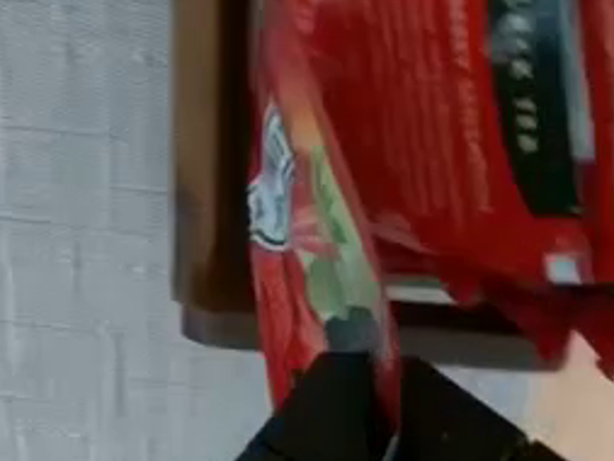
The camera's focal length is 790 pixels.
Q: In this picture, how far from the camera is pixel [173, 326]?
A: about 0.210m
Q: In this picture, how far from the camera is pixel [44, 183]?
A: about 0.197m
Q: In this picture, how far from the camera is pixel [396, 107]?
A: about 0.112m
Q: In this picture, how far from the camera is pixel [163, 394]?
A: about 0.217m
